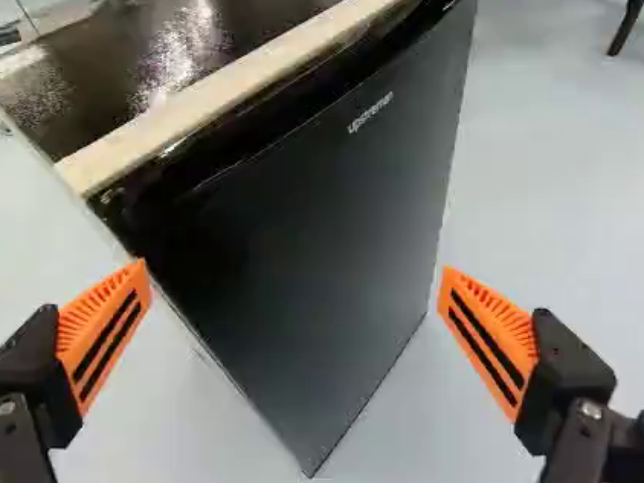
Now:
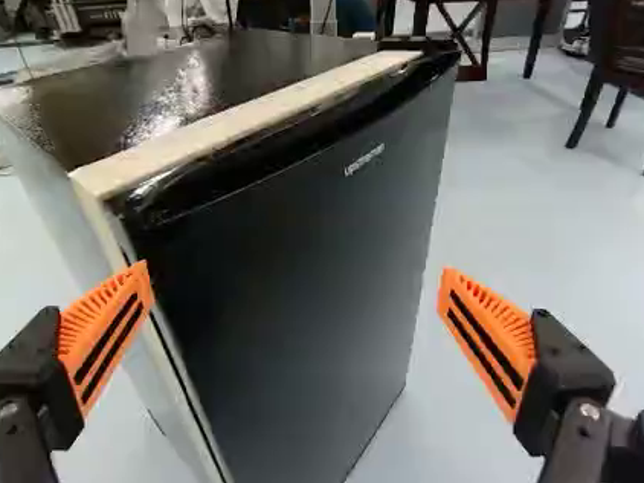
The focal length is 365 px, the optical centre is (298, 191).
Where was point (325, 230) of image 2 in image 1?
[334, 188]
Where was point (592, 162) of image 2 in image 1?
[636, 70]
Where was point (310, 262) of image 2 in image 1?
[320, 221]
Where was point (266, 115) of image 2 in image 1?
[259, 75]
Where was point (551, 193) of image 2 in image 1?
[587, 108]
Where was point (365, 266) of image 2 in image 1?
[380, 215]
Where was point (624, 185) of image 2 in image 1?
out of view
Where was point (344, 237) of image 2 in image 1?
[355, 192]
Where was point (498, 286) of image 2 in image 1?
[523, 212]
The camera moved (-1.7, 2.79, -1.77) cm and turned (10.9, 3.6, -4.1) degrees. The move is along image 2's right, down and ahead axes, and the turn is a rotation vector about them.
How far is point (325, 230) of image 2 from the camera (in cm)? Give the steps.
Match in image 1: (334, 188)
Lens distortion: small
Without the rotation = (334, 188) rotated by (-10.9, -3.6, 4.1) degrees = (309, 260)
Disparity in y = 260 - 230 = 30 px
Pixels from centre = 260 - 191 = 69 px
Depth = (focal length * move down - pixels from centre * move ahead) / disparity = (365 * 2.79 - 69 * (-1.77)) / 30 = (1018.35 - (-122.13)) / 30 = 1140.48 / 30 = 38.0 cm
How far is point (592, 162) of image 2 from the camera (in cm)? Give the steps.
Match in image 1: (636, 70)
Lens distortion: small
Without the rotation = (636, 70) rotated by (-10.9, -3.6, 4.1) degrees = (589, 169)
Disparity in y = 169 - 162 = 7 px, too small to triangulate
Depth ~ 178.3 cm
